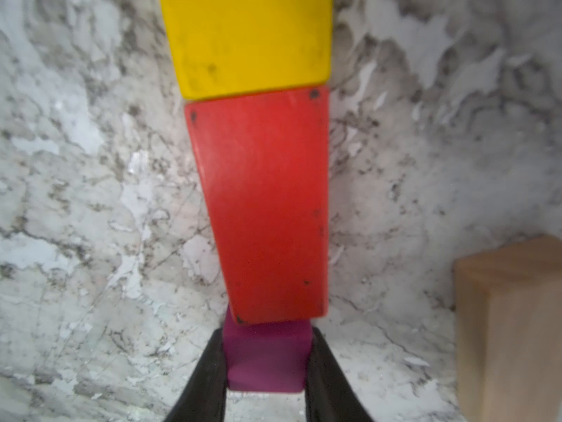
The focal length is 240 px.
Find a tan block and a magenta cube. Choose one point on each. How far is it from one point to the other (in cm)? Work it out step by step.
Tan block: pixel (524, 286), depth ≈ 6.7 cm
Magenta cube: pixel (266, 350), depth ≈ 8.0 cm
Offset across the image ≈ 7.7 cm
Depth offset = 8.0 - 6.7 = 1.3 cm
Distance = sqrt(offset across the image^2 + depth offset^2) = sqrt(7.7^2 + 1.3^2) = 7.8 cm
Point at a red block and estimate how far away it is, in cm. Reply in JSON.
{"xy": [283, 270], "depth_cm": 6.4}
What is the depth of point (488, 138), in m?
0.063
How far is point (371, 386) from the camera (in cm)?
11.2
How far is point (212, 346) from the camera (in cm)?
8.3
